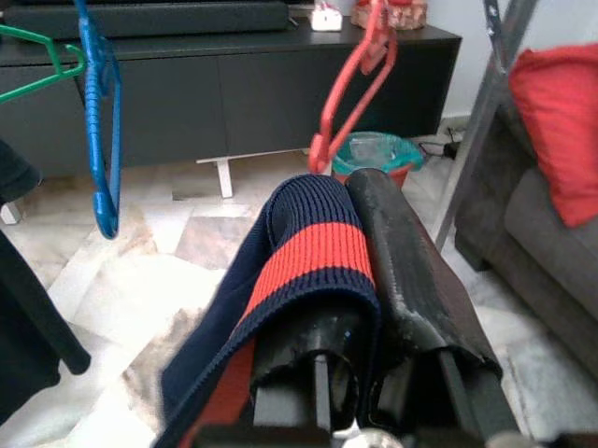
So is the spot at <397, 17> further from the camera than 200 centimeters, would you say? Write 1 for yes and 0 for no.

0

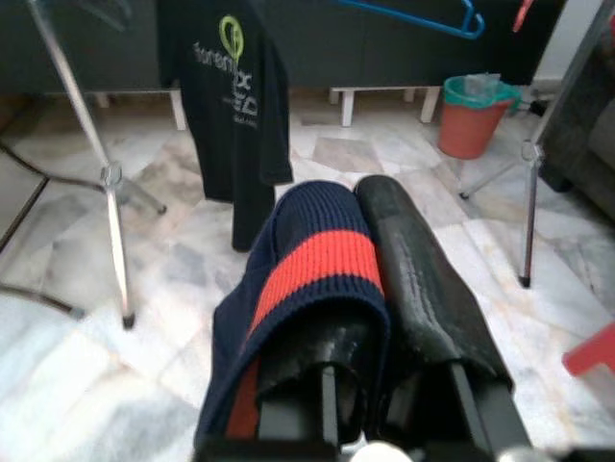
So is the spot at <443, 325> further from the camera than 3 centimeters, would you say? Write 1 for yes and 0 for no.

1

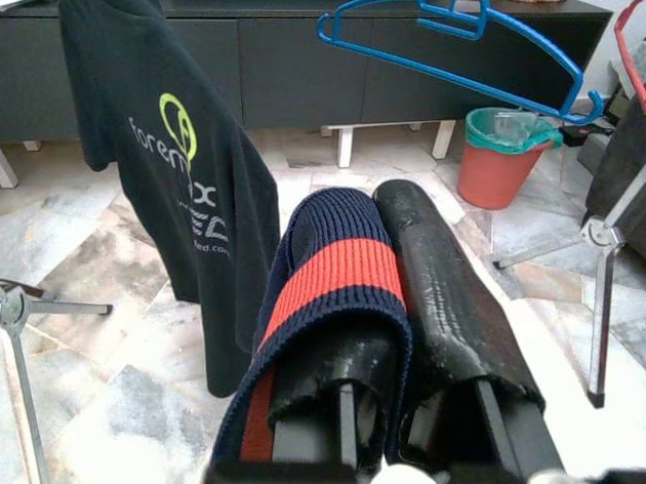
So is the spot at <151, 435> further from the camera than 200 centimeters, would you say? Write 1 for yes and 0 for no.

0

